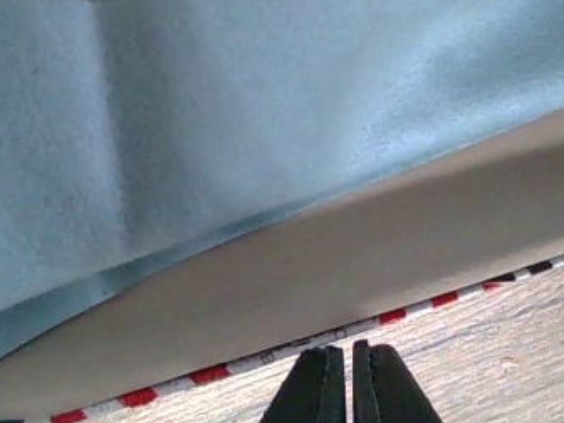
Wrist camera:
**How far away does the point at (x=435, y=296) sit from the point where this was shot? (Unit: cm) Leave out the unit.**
11.5

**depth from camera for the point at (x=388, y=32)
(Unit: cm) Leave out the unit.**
9.7

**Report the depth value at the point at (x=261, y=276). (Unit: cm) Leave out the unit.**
11.0

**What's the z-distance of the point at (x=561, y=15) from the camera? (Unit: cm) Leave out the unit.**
10.1

